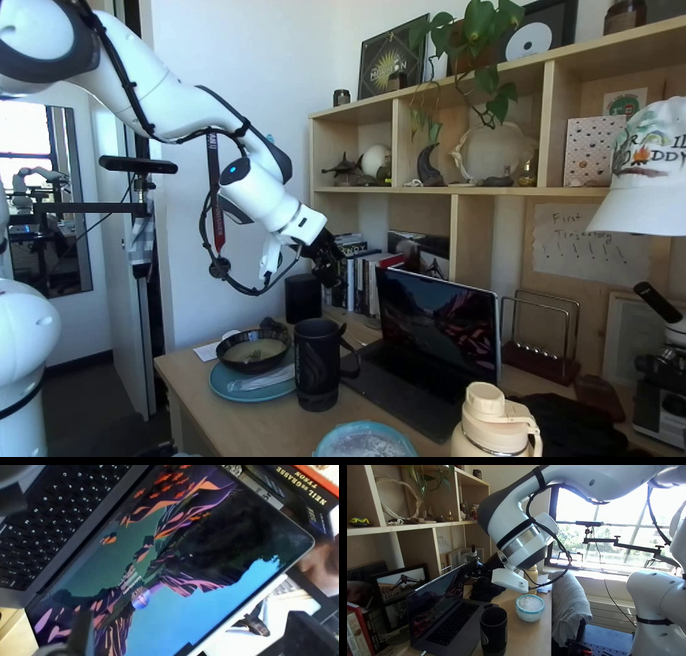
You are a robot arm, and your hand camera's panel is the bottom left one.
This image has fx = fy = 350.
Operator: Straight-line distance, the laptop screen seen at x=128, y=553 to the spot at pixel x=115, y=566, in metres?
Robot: 0.027 metres
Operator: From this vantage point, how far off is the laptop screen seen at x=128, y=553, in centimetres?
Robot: Somewhere near 47.1 centimetres.
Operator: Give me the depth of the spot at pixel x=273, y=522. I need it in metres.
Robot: The depth is 0.383 metres.
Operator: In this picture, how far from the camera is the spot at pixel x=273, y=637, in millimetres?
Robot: The depth is 496 millimetres.
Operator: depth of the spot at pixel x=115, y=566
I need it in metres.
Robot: Roughly 0.476 metres.
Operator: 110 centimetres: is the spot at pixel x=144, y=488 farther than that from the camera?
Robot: No
